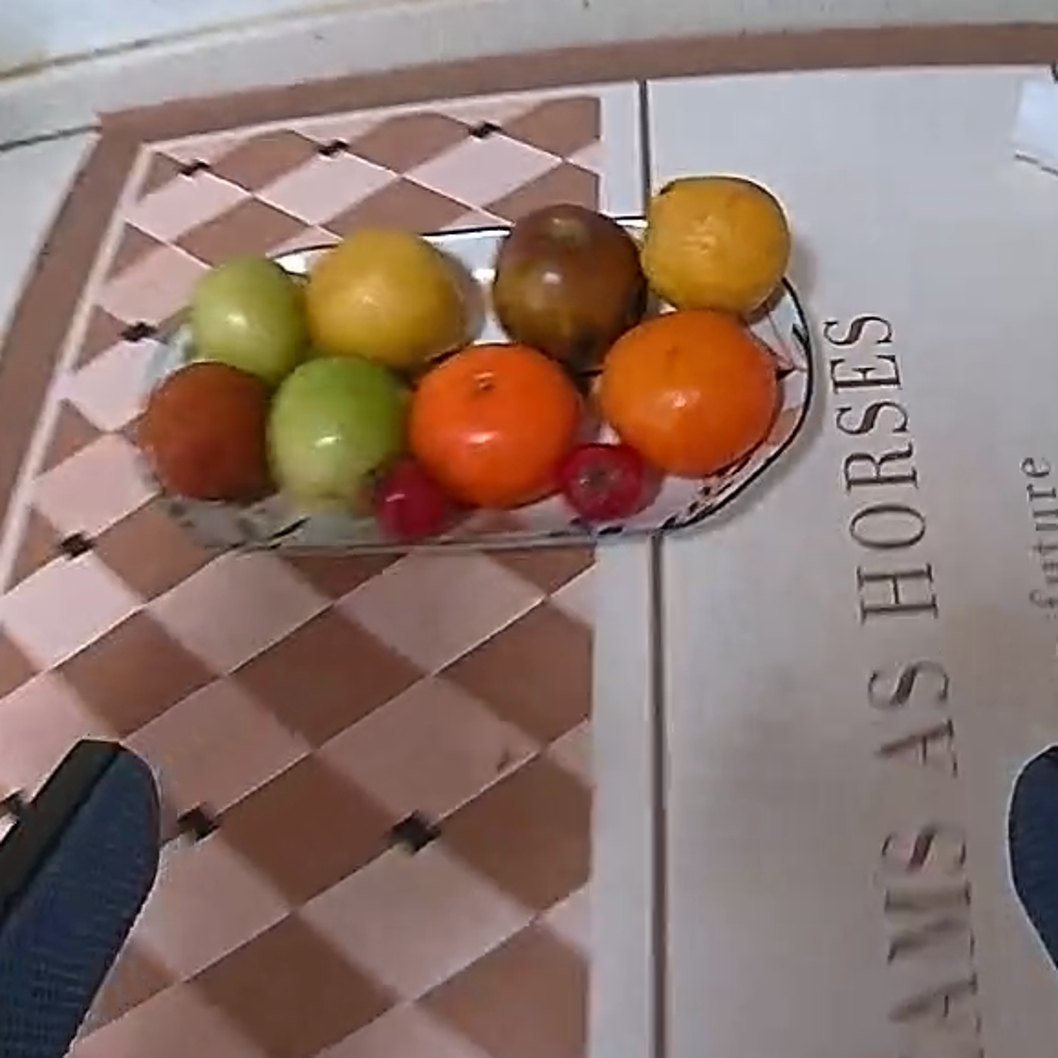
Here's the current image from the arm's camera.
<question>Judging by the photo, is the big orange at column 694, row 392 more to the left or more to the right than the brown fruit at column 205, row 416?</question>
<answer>right</answer>
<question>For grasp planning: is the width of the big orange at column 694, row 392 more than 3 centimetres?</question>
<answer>yep</answer>
